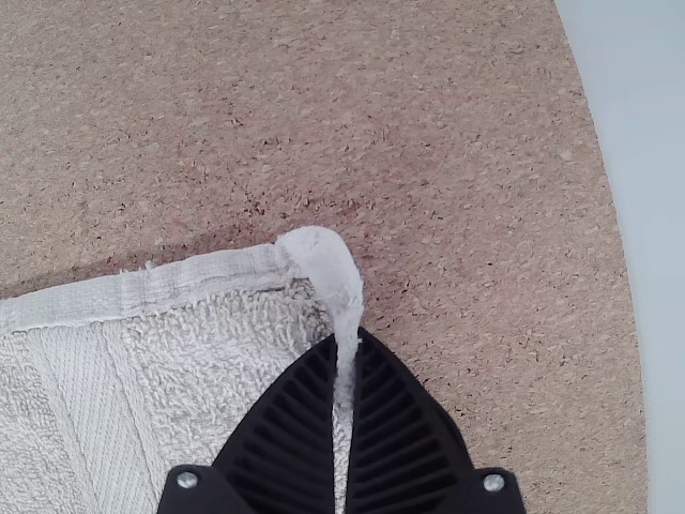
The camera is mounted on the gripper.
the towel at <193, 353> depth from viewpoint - 5.2 inches
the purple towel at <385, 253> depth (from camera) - Purple towel not visible
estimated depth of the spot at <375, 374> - 4.8 inches
